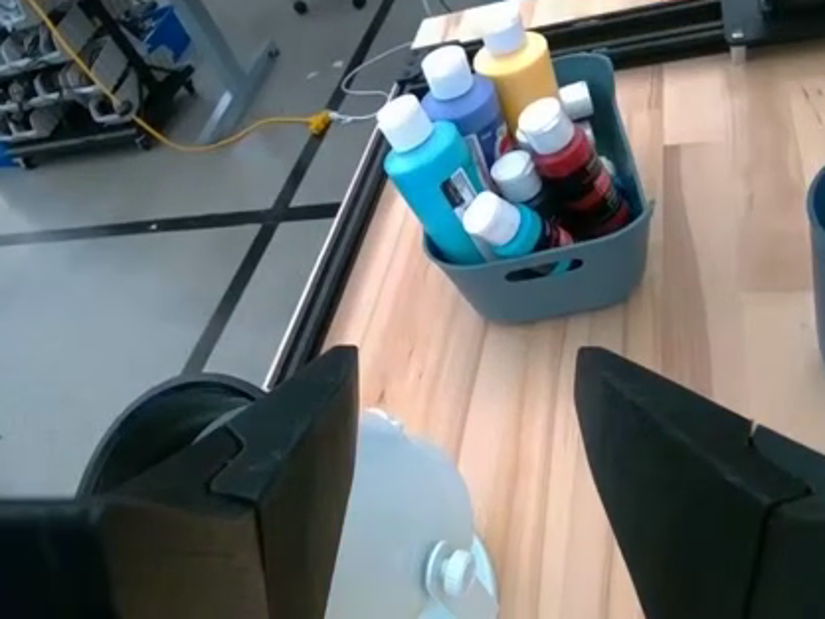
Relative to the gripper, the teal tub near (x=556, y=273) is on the right.
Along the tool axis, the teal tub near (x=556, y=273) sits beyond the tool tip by 0.271m.
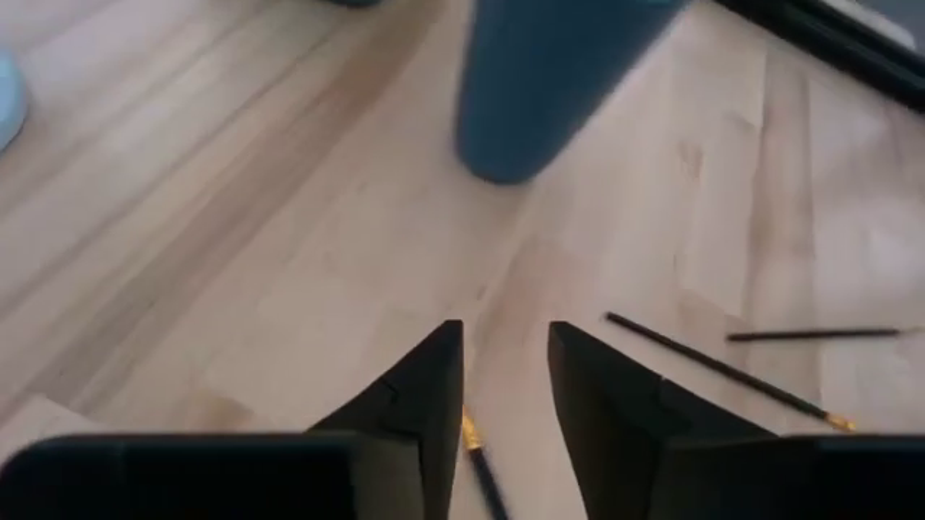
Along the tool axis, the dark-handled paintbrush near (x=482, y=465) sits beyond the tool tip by 0.052m.
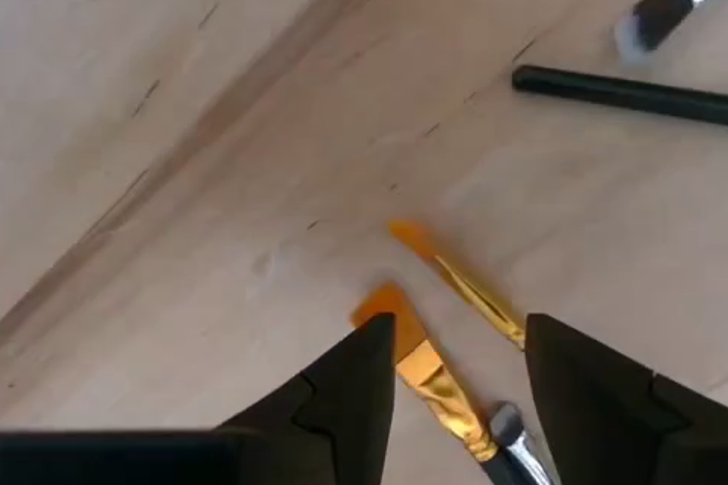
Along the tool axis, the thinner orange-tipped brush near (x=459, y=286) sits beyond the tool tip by 0.009m.
